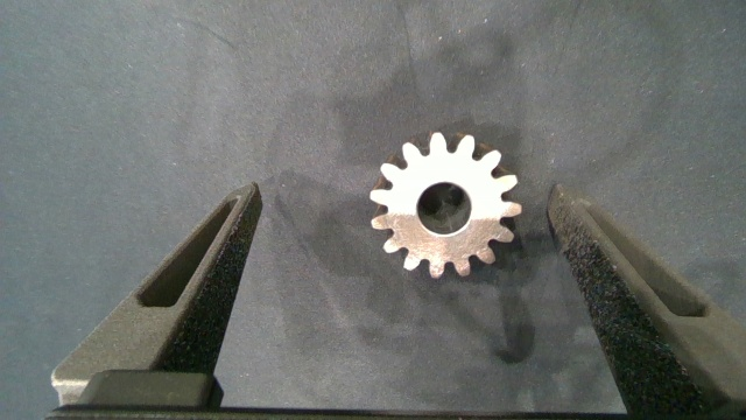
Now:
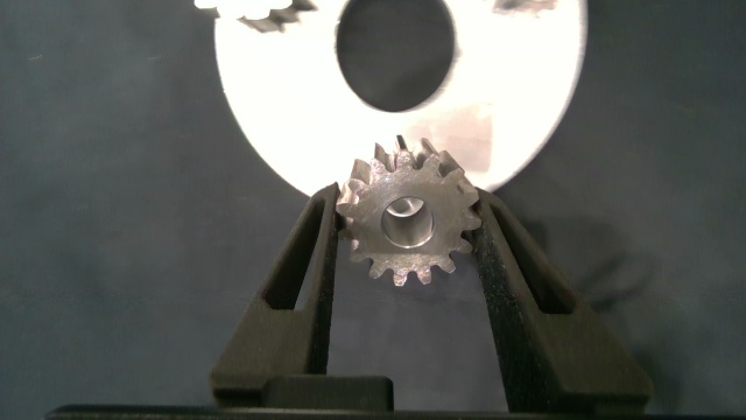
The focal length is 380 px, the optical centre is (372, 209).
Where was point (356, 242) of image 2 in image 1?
on the gripper
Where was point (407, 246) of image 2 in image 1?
moved
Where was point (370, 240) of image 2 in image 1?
moved
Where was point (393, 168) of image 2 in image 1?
moved
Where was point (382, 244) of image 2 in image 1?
moved
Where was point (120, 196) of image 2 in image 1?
[610, 167]
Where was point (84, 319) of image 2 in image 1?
[451, 300]
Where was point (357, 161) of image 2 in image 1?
moved
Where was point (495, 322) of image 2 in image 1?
on the gripper
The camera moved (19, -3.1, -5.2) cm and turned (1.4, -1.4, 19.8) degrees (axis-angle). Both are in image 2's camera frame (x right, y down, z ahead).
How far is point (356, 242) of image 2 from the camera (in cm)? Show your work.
In image 1: it moves with the camera, so can't triangulate
Depth ≈ 11.1 cm
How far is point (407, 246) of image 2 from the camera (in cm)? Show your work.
In image 1: it moved, so can't triangulate
Depth ≈ 11.1 cm
